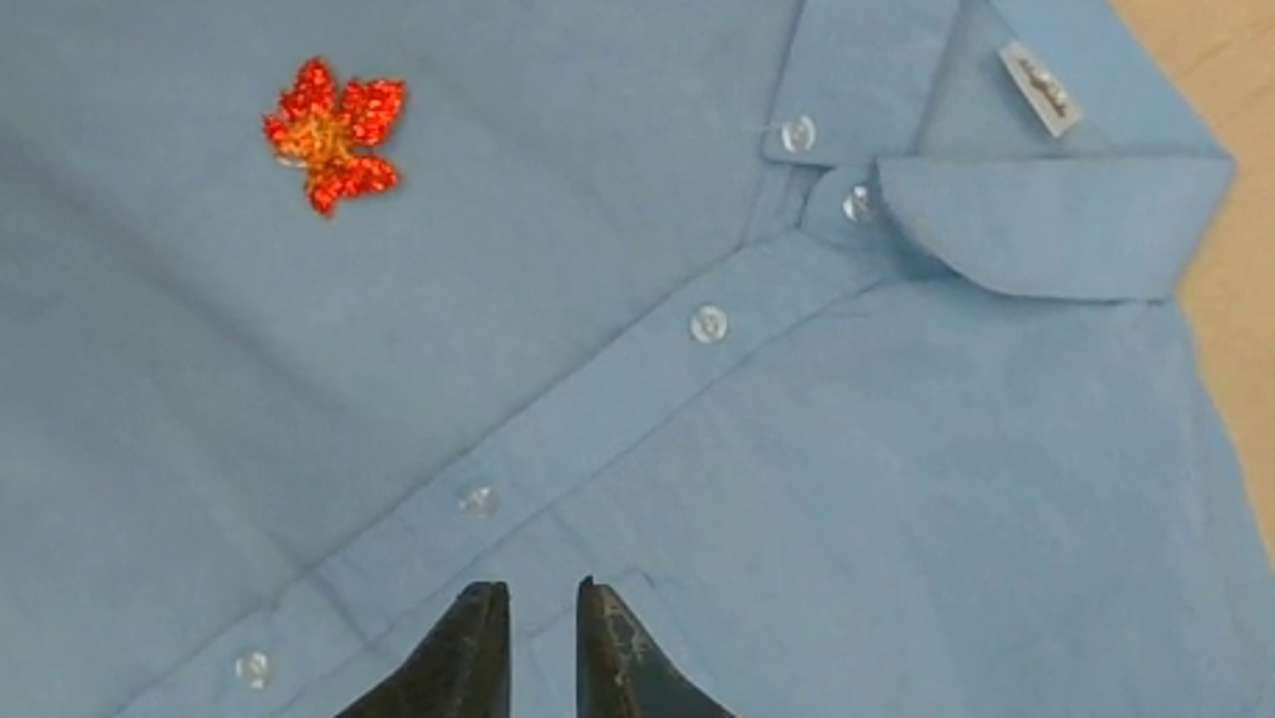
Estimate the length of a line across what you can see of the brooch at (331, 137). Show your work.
Real size ≈ 4.1 cm
Endpoints: (326, 215), (335, 82)
Size in pixels = √((335 − 326)² + (215 − 82)²) = 133 px
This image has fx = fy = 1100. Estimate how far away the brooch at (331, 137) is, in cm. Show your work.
Depth = focal length × real size / size in pixels = 1100 × 4.1 / 133 = 33.9 cm
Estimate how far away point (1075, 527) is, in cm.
34.6
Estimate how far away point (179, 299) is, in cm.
33.9
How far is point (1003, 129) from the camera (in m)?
0.342
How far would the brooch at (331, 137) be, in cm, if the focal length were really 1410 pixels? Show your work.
Depth = focal length × real size / size in pixels = 1410 × 4.1 / 133 = 43.5 cm
